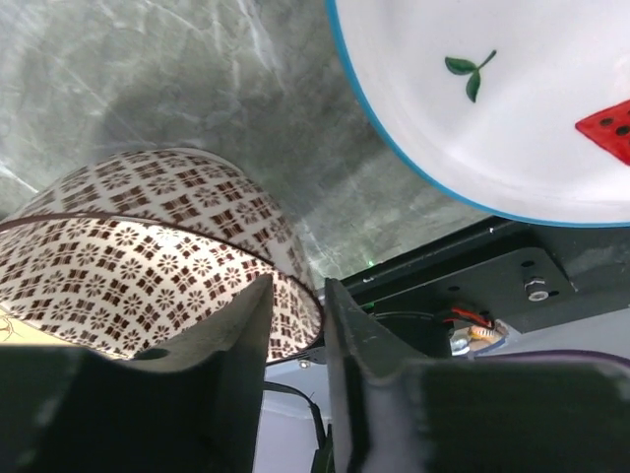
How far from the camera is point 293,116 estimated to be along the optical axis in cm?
14.0

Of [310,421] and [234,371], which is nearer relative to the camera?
[234,371]

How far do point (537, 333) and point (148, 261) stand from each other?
26.2 centimetres

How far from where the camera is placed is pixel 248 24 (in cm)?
11.4

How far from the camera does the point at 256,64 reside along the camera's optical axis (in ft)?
0.407

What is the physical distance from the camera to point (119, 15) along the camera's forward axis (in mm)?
113

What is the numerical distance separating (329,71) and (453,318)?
17.9 centimetres

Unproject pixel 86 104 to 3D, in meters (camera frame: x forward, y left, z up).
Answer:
(0.139, 0.083, 0.049)

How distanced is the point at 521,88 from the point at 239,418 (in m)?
0.123

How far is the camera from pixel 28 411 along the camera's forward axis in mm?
31

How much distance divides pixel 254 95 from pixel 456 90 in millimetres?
66

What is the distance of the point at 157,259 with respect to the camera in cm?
18.7

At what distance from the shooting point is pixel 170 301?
0.623 ft

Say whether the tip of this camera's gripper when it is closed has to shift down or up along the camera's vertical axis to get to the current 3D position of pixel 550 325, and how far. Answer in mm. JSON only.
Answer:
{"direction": "down", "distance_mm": 41}

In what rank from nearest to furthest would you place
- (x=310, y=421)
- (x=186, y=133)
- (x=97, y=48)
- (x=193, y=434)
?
1. (x=193, y=434)
2. (x=97, y=48)
3. (x=186, y=133)
4. (x=310, y=421)

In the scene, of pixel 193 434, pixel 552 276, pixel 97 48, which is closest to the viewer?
pixel 193 434

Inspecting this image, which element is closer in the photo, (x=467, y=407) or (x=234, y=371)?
(x=467, y=407)

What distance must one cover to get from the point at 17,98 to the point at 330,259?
0.503 feet

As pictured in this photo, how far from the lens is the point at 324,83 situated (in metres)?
0.129

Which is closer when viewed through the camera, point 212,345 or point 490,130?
point 212,345

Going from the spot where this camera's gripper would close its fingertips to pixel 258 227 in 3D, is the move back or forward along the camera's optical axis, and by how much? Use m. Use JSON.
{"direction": "back", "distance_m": 0.028}

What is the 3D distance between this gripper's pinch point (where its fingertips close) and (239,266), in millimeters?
51

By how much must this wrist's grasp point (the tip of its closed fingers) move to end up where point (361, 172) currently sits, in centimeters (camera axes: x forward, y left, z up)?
(1.2, -2.6, 4.5)

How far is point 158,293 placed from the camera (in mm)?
189

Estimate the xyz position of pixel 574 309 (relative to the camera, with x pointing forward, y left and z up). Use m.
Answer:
(0.240, -0.164, -0.045)

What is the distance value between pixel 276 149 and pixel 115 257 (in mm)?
93

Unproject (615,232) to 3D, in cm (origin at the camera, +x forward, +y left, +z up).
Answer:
(18.0, -14.3, 0.3)
